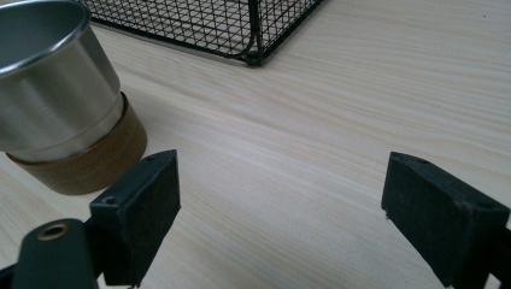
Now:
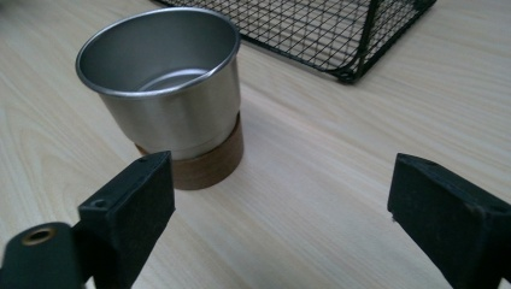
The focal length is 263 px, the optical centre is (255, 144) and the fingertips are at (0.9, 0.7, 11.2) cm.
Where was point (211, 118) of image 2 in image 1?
[79, 101]
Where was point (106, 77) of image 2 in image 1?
out of view
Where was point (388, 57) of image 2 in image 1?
[295, 37]
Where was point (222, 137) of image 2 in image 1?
[107, 125]
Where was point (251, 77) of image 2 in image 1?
[159, 73]
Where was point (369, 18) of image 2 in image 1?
[251, 0]
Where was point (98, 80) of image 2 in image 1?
out of view
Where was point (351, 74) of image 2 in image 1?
[251, 55]
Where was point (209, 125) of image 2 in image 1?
[79, 109]
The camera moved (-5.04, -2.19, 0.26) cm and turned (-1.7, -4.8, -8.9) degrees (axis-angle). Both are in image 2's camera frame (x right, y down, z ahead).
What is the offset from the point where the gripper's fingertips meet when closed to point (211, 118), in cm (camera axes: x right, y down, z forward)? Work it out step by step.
Same point in image 1: (79, 101)
Lens distortion: small
With the camera's turn undone = (79, 101) rotated by (1.7, 4.8, 8.9) degrees = (117, 71)
Parallax in x = 117 - 211 = -94 px
Pixels from centre = 117 - 255 = -138 px
Depth = (focal length * move right - pixels from centre * move ahead) / parallax = (263 * (-5.04) - (-138) * 0.26) / (-94) = (-1325.52 - (-35.88)) / (-94) = -1289.64 / (-94) = 13.7 cm
Right of the camera = (x - centre x) * depth / focal length = (211 - 255) * 13.7 / 263 = -2.3 cm
Down from the camera = (y - centre y) * depth / focal length = (118 - 144) * 13.7 / 263 = -1.4 cm
From the fingertips = (right, down, depth) - fingertips = (-2.3, -1.4, 13.7) - (0.9, 0.7, 11.2) = (-3.2, -2.1, 2.5) cm
Between the fingers? no
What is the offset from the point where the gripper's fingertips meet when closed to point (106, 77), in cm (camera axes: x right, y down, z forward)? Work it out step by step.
Same point in image 1: out of view, so can't triangulate
Depth: about 14.3 cm
Right of the camera = (x - centre x) * depth / focal length = (106 - 255) * 14.3 / 263 = -8.1 cm
Down from the camera = (y - centre y) * depth / focal length = (77 - 144) * 14.3 / 263 = -3.6 cm
From the fingertips = (right, down, depth) - fingertips = (-8.1, -3.6, 14.3) - (0.9, 0.7, 11.2) = (-9.0, -4.3, 3.1) cm
Between the fingers? no
